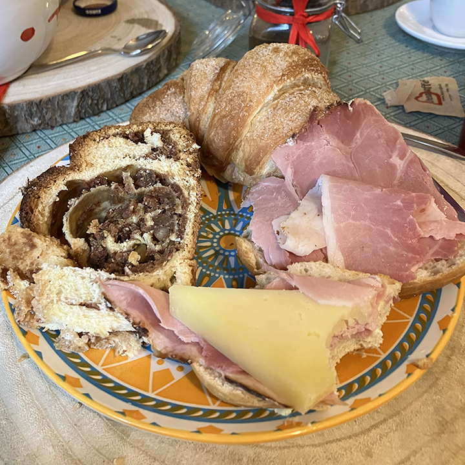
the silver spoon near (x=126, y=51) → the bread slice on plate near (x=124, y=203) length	194 mm.
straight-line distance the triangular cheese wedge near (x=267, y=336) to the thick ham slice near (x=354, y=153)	131 mm.
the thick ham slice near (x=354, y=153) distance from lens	359 mm.
